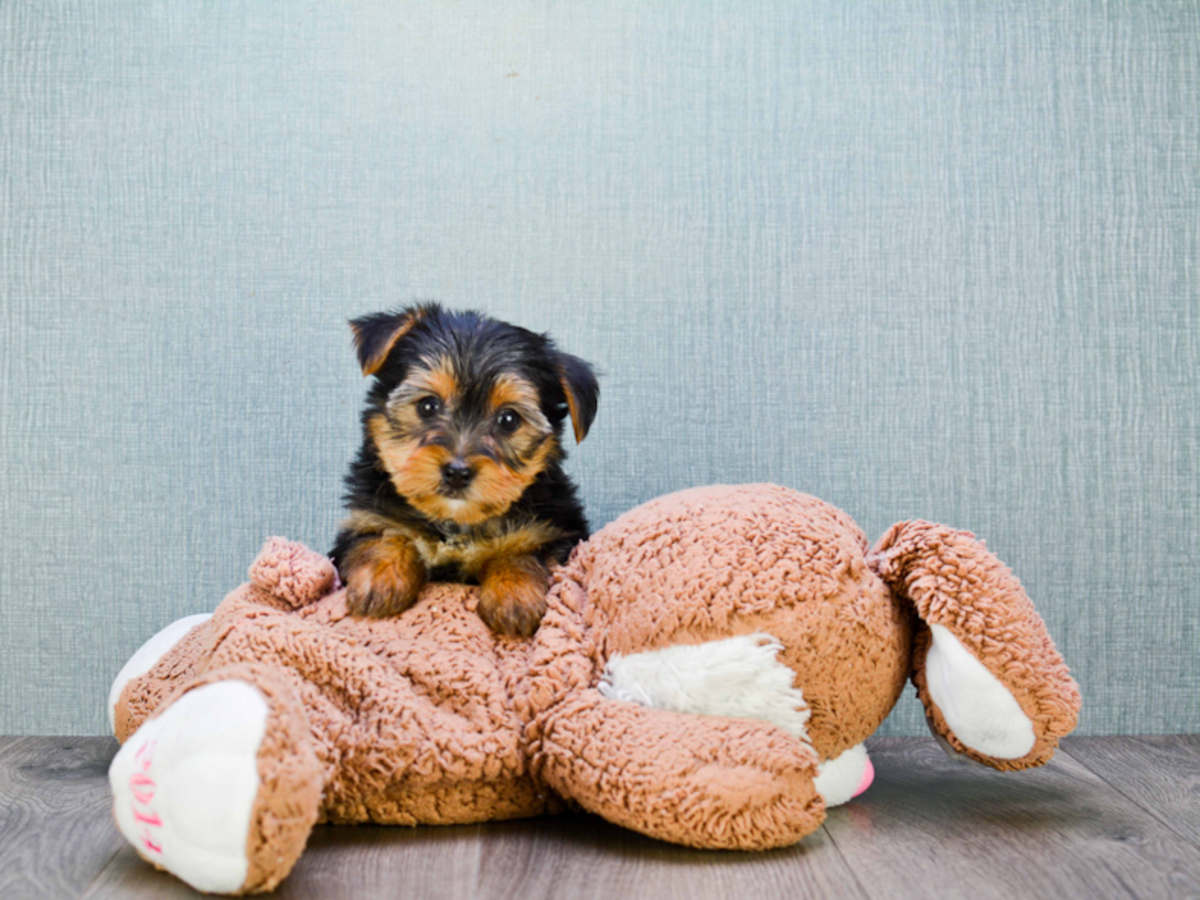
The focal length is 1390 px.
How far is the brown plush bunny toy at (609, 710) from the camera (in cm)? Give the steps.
Endpoints: (109, 722), (1054, 643)
Physical size ~ 38.6 cm
Size in pixels = sqrt((1054 - 109)**2 + (722 - 643)**2) = 948 px
Distance = focal length * physical size / size in pixels = 1390 * 38.6 / 948 = 56.6 cm
